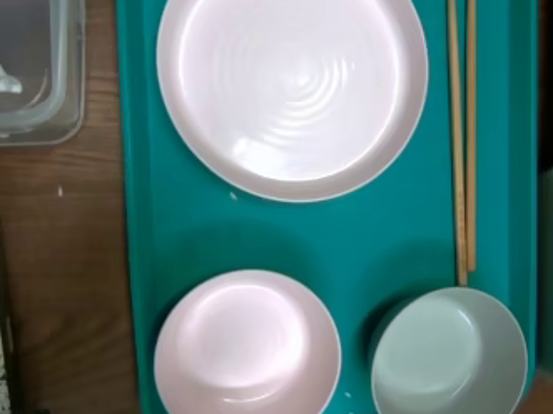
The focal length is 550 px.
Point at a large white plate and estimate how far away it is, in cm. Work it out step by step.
Pixel: (293, 64)
Opposite edges: (157, 71), (426, 71)
Span in the image = 426 - 157 = 269 px
Real span ≈ 18.5 cm
Distance = focal length × real span / span in the image = 550 × 18.5 / 269 = 37.8 cm
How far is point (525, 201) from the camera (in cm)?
42.5
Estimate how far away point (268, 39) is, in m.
0.375
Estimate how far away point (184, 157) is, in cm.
37.4
